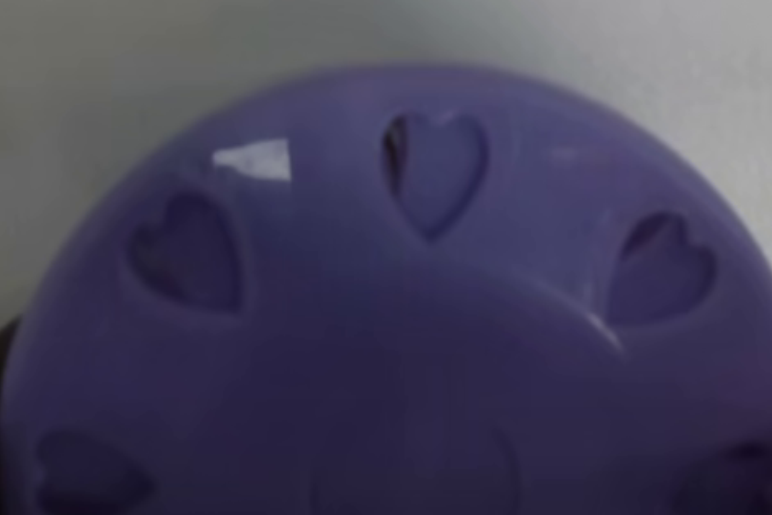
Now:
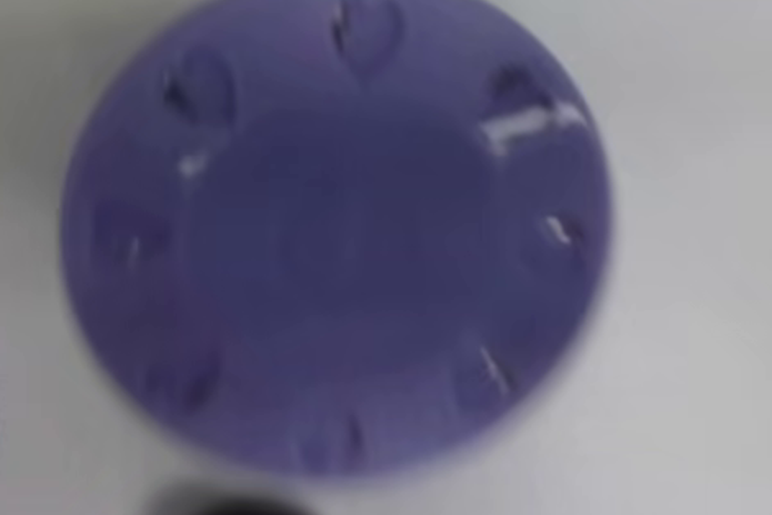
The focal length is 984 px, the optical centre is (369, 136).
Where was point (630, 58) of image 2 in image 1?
[749, 109]
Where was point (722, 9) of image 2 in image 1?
out of view
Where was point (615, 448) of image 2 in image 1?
out of view
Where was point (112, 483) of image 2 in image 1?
out of view
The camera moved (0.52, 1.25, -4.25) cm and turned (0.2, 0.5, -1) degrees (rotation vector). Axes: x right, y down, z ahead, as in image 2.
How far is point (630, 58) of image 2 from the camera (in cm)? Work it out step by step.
Same point in image 1: (749, 109)
Lens distortion: small
With the camera's turn undone = (749, 109) rotated by (-0.2, -0.5, 1) degrees = (740, 119)
Parallax in x = 740 − 630 = 110 px
Pixels from centre = 740 − 369 = 371 px
Depth = (focal length × move right − pixels from centre × move ahead) / parallax = (984 × 0.52 − 371 × (-4.25)) / 110 = (511.68 − (-1576.75)) / 110 = 2088.43 / 110 = 19.0 cm
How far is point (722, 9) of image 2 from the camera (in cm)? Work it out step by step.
Same point in image 1: out of view, so can't triangulate
Depth ≈ 19.2 cm
